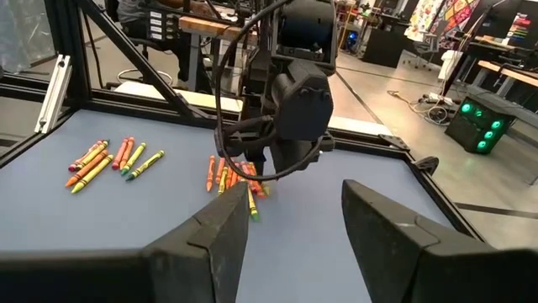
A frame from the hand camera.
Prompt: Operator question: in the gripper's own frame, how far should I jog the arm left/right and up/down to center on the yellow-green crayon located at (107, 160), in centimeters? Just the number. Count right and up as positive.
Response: -26.7, -11.2

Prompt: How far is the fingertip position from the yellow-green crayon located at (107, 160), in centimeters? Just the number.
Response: 41.8

